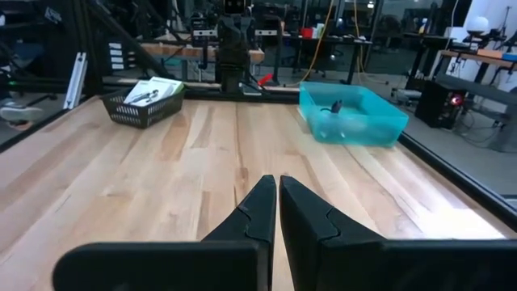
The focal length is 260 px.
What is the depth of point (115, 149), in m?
0.446
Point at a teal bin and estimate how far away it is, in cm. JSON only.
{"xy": [368, 124], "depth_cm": 51.3}
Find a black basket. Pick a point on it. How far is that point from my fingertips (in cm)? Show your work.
Where the fingertips would meet: at (282, 188), depth: about 10.9 cm
Black basket: at (137, 116), depth: about 51.4 cm
Ahead = object depth - fingertip depth = 51.4 - 10.9 = 40.5 cm
Right of the fingertips: about -24.3 cm
Down from the fingertips: about -7.0 cm
Straight-line distance = sqrt(ahead^2 + right^2 + down^2) = sqrt(40.5^2 + (-24.3)^2 + (-7.0)^2) = 47.7 cm
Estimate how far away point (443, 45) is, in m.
3.350
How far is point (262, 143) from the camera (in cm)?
51.1
